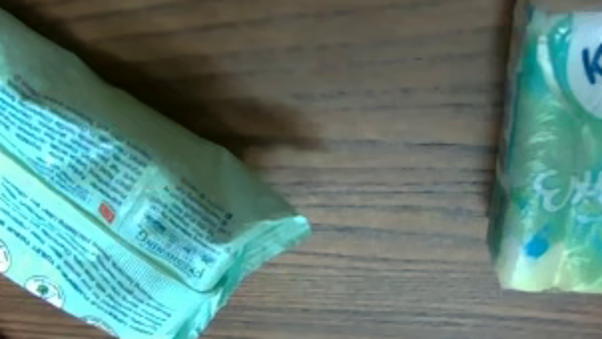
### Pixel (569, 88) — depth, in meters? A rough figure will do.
0.14

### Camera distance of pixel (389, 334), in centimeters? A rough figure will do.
22

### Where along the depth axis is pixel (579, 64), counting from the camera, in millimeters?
134

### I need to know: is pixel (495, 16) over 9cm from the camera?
Yes.

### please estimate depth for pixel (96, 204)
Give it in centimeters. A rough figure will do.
17

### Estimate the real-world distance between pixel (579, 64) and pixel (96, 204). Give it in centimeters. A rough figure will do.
12

